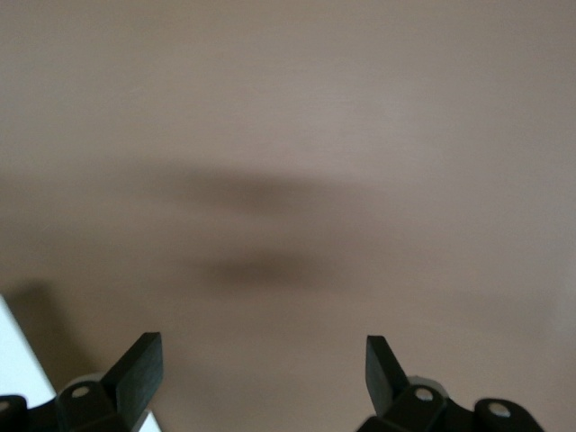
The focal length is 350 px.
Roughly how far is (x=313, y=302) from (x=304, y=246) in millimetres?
60

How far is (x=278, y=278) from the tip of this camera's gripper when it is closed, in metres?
0.18

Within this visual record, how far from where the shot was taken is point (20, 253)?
1.125ft

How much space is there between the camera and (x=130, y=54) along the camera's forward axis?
0.31 meters

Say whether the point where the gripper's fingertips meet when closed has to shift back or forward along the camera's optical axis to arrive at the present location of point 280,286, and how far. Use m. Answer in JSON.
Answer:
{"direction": "forward", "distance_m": 0.182}

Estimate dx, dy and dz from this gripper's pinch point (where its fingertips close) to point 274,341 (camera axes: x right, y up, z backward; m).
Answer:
(-0.006, -0.068, -0.194)

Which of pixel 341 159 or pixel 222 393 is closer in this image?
pixel 341 159

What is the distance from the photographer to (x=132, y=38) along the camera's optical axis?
304 mm

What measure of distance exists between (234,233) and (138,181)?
10.3 centimetres

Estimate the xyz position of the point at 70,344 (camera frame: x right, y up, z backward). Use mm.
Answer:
(-230, -133, -361)

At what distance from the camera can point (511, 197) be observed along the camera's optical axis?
325 millimetres

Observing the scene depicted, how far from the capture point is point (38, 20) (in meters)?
0.30

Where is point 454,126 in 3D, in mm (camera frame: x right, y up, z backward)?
(149, 83, -314)

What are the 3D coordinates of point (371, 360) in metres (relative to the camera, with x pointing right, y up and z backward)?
(0.032, -0.057, -0.137)

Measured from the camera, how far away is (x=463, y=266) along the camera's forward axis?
0.34m

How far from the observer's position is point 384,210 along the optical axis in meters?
0.33

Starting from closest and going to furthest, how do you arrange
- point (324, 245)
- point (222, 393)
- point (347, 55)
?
point (347, 55), point (324, 245), point (222, 393)

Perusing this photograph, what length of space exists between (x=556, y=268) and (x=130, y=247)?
0.42 metres

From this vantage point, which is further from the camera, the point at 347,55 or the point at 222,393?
the point at 222,393

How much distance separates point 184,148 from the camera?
32.2 centimetres

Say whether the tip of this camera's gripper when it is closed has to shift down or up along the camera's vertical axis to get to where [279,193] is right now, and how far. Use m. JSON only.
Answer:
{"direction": "up", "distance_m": 0.082}

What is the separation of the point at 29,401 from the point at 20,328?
83 mm

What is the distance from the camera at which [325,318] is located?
0.35 metres

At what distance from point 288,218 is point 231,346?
0.486 ft

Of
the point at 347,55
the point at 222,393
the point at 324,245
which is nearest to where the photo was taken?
the point at 347,55

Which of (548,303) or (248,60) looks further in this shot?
(548,303)

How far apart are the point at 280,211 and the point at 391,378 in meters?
0.23
